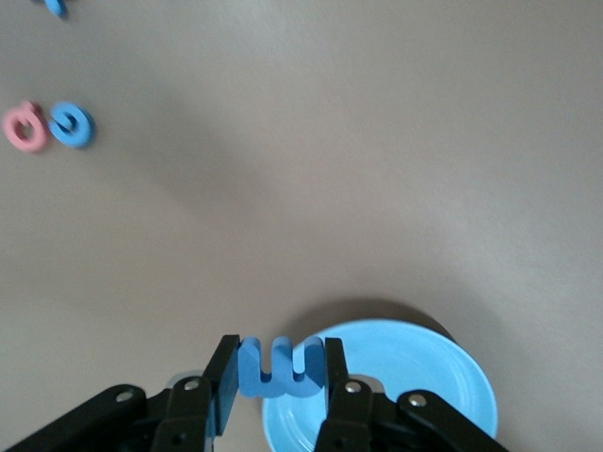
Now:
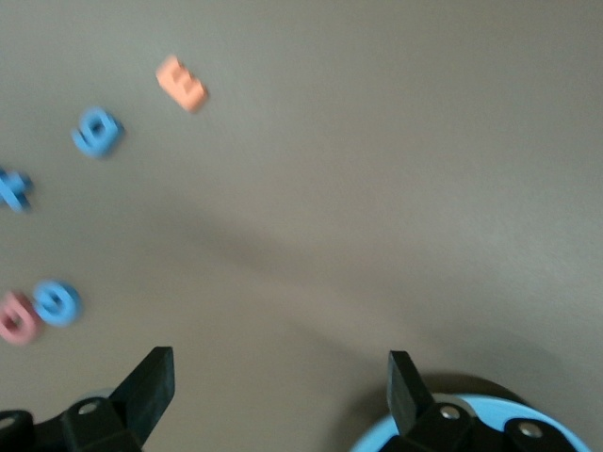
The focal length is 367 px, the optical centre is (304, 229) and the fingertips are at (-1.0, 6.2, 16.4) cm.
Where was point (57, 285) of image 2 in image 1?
[77, 110]
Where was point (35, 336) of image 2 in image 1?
[41, 148]
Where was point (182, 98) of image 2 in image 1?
out of view
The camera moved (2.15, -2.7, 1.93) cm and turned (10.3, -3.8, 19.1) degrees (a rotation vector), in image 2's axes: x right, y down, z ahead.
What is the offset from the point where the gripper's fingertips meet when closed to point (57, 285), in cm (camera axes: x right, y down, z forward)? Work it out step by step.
Same point in image 1: (77, 110)
Lens distortion: small
Without the rotation = (77, 110) rotated by (-10.3, 3.8, -19.1) degrees = (100, 252)
Shift in x = 100 - 57 = 43 px
Pixels from centre = 100 - 304 = -204 px
Depth = (focal length * move right - pixels from centre * move ahead) / shift = (367 * 2.15 - (-204) * 1.93) / 43 = (789.05 - (-393.72)) / 43 = 1182.77 / 43 = 27.5 cm
Right of the camera ~ -18.8 cm
Down from the camera ~ 4.2 cm
From the fingertips = (right, down, depth) - fingertips = (-18.8, 4.2, 27.5) - (-1.0, 6.2, 16.4) = (-17.8, -2.0, 11.1) cm
Between the fingers? no
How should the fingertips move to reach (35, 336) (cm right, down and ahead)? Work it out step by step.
Same point in image 1: (41, 148)
Lens distortion: small
Without the rotation = (41, 148) rotated by (-10.3, 3.8, -19.1) degrees = (76, 298)
Shift in x = 76 - 35 = 41 px
Pixels from centre = 76 - 304 = -228 px
Depth = (focal length * move right - pixels from centre * move ahead) / shift = (367 * 2.15 - (-228) * 1.93) / 41 = (789.05 - (-440.04)) / 41 = 1229.09 / 41 = 30.0 cm
Right of the camera ~ -22.3 cm
Down from the camera ~ 8.9 cm
From the fingertips = (right, down, depth) - fingertips = (-22.3, 8.9, 30.0) - (-1.0, 6.2, 16.4) = (-21.3, 2.7, 13.6) cm
Between the fingers? no
